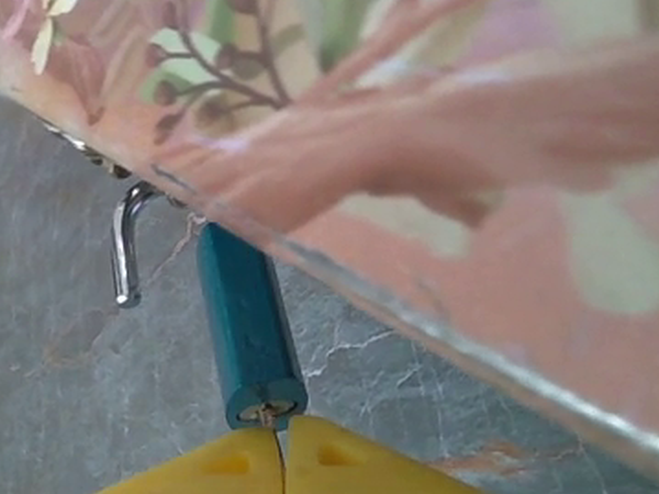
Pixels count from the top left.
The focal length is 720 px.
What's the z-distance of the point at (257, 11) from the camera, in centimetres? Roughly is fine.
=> 6 cm
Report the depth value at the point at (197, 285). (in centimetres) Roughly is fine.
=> 22 cm
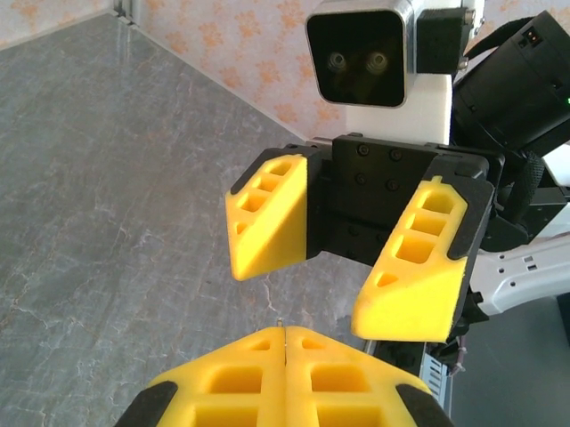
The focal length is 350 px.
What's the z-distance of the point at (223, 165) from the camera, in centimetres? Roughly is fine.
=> 58 cm
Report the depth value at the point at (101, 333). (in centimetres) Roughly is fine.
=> 38 cm
